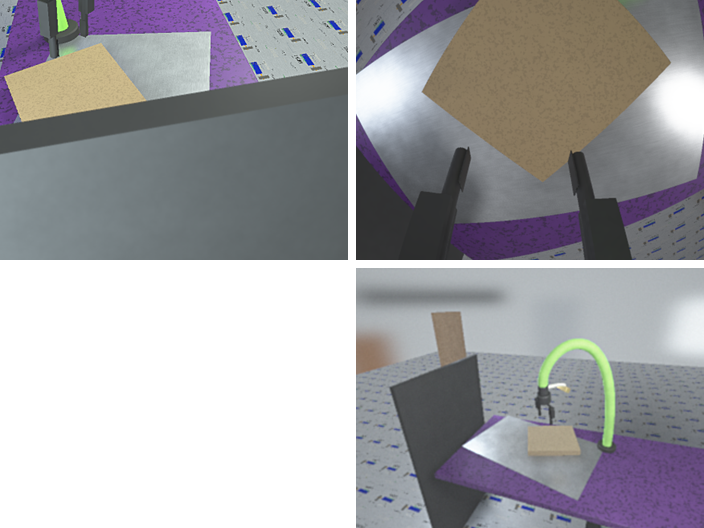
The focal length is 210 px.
Roughly how far is the spot at x=691, y=95 from the box at x=543, y=61 in the actual scene?
A. 23.3 cm B. 52.2 cm C. 34.9 cm
A. 23.3 cm

Can you tell me whether the spot at x=471, y=54 or the spot at x=429, y=114 is closer to the camera?
A. the spot at x=429, y=114 B. the spot at x=471, y=54
B. the spot at x=471, y=54

Work out which of the spot at x=631, y=190 and the spot at x=470, y=211 is closer to the camera.
A. the spot at x=631, y=190 B. the spot at x=470, y=211
A. the spot at x=631, y=190

From the camera, how far is the spot at x=691, y=95?
A. 26.0 cm B. 49.4 cm C. 94.0 cm
A. 26.0 cm

So how far away from us is the box at x=543, y=61 in this picture?
A. 23.6 cm B. 16.5 cm C. 11.5 cm
A. 23.6 cm

How far are the spot at x=640, y=135 and the spot at x=470, y=211 from each other?
A. 35.2 cm B. 24.1 cm C. 11.3 cm D. 16.5 cm
A. 35.2 cm

For this image, determine the depth of the spot at x=640, y=135.
A. 88.9 cm B. 29.9 cm C. 51.6 cm D. 153.4 cm
B. 29.9 cm

need distance the spot at x=429, y=114 to the spot at x=620, y=41
A. 47.9 cm B. 29.1 cm
B. 29.1 cm

